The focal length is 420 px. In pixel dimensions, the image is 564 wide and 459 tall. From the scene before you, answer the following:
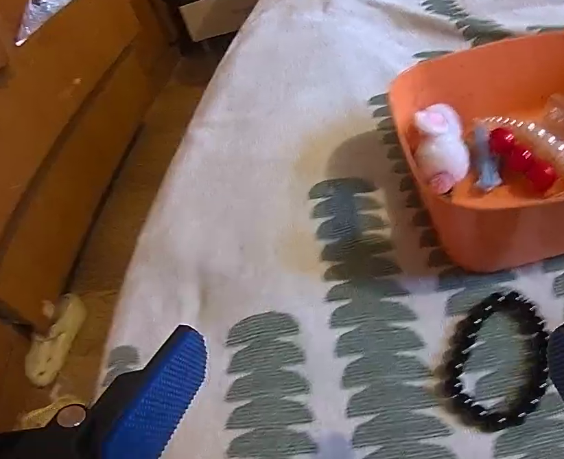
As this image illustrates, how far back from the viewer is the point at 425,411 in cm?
18.0

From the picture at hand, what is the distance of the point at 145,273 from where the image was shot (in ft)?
1.076

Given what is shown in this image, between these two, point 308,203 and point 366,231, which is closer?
point 366,231

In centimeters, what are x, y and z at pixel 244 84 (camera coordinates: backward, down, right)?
(-44.6, -15.6, -4.5)

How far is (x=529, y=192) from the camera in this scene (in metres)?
0.236

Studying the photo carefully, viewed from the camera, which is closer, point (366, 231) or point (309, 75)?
point (366, 231)

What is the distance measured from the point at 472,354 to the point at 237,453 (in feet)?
0.426

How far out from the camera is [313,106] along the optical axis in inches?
14.20

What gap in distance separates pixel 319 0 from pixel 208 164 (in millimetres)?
333

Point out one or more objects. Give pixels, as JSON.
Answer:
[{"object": "pearl strand", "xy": [544, 146]}, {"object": "black bead bracelet", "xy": [492, 359]}]

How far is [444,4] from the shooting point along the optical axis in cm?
45.1

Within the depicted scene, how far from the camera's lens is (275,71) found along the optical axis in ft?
1.419

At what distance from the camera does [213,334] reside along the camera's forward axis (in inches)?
9.87

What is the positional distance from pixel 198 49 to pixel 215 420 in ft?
5.532

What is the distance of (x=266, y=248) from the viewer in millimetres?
277

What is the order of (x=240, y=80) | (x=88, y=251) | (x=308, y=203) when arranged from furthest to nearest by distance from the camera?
1. (x=88, y=251)
2. (x=240, y=80)
3. (x=308, y=203)

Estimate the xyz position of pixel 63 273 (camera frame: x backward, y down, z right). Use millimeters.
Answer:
(-891, 104, -513)

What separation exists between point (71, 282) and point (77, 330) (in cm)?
15.1
